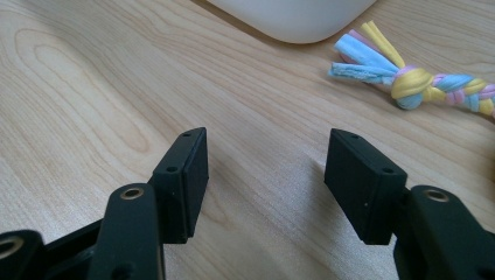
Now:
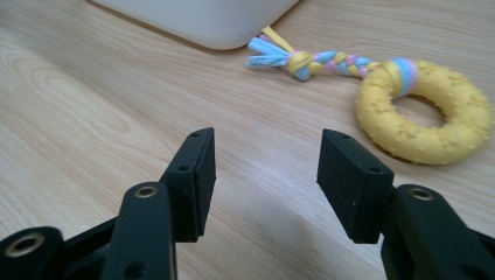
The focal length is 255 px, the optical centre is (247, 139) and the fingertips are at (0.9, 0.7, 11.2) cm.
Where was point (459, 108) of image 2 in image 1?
out of view
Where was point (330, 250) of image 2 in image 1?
out of view
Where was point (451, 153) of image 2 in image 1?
out of view
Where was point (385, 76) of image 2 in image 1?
out of view
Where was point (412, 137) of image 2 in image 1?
out of view
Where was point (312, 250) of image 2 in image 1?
out of view
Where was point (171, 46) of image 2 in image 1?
[214, 24]
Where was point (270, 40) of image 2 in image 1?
[370, 43]
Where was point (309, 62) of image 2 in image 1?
[427, 86]
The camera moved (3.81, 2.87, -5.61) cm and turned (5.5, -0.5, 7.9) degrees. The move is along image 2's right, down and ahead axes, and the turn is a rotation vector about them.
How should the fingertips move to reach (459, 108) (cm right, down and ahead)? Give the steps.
Match in image 1: out of view, so can't triangulate
Depth by eye ≈ 13.9 cm
Right of the camera = (x − centre x) × depth ÷ focal length = (459 − 247) × 13.9 ÷ 255 = 11.6 cm
Down from the camera = (y − centre y) × depth ÷ focal length = (108 − 139) × 13.9 ÷ 255 = -1.7 cm
Offset = (right, down, depth) − fingertips = (11.6, -1.7, 13.9) − (0.9, 0.7, 11.2) = (10.7, -2.4, 2.7) cm
Between the fingers? no
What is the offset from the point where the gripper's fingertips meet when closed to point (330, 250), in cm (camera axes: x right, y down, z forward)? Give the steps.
Match in image 1: out of view, so can't triangulate
Depth by eye ≈ 12.0 cm
Right of the camera = (x − centre x) × depth ÷ focal length = (330 − 247) × 12.0 ÷ 255 = 3.9 cm
Down from the camera = (y − centre y) × depth ÷ focal length = (250 − 139) × 12.0 ÷ 255 = 5.2 cm
Offset = (right, down, depth) − fingertips = (3.9, 5.2, 12.0) − (0.9, 0.7, 11.2) = (3.0, 4.5, 0.8) cm
Between the fingers? no
